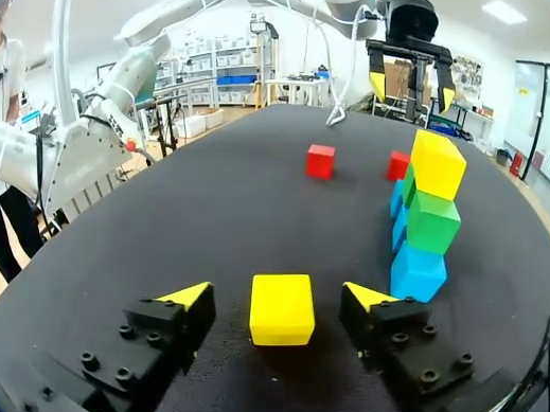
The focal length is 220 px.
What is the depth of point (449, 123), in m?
3.11
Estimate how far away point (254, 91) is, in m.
4.05
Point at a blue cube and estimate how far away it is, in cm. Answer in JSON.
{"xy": [419, 271], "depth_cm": 11.4}
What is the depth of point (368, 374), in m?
0.09
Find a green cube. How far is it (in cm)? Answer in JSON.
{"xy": [432, 227], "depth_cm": 11.3}
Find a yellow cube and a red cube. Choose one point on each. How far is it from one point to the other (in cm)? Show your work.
Yellow cube: at (282, 308), depth ~ 9.6 cm
Red cube: at (319, 158), depth ~ 25.2 cm
Difference in the image plane ~ 11.1 cm
Depth difference = 25.2 - 9.6 = 15.6 cm
Total distance = sqrt(difference in the image plane**2 + depth difference**2) = sqrt(11.1**2 + 15.6**2) = 19.1 cm
